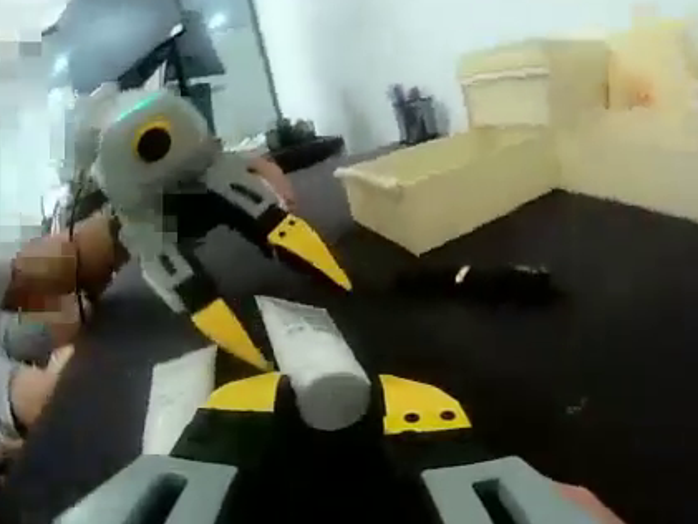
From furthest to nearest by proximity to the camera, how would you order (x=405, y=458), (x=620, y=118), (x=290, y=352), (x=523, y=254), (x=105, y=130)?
(x=620, y=118) → (x=523, y=254) → (x=105, y=130) → (x=290, y=352) → (x=405, y=458)

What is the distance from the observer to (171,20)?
50.7cm

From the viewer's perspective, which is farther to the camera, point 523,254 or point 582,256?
point 523,254

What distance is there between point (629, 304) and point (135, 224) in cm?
28.3

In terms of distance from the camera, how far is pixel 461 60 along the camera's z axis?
33.8 centimetres

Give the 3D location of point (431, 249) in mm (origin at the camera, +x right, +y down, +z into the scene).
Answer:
(62, -9, 259)

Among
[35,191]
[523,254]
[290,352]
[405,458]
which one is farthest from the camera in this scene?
[35,191]

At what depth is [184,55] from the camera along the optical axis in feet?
3.260

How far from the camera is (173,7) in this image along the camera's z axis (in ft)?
1.602

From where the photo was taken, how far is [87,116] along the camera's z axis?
14.6 centimetres

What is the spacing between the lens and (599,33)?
0.999 feet

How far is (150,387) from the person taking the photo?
17.5 cm

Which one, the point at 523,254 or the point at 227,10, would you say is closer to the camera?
the point at 523,254

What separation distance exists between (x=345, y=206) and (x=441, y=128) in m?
0.492

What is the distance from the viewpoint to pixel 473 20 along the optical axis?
1.679 feet

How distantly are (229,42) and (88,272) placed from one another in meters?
2.541

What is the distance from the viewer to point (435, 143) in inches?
14.31

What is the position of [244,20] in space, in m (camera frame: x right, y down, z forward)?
(-0.778, -1.769, 2.067)

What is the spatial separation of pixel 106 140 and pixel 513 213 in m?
0.302

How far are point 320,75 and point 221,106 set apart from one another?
1.272 m

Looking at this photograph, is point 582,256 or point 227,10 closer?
point 582,256

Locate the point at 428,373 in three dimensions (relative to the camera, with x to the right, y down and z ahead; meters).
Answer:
(0.035, 0.050, 0.147)

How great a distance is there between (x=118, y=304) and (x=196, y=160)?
0.206 meters
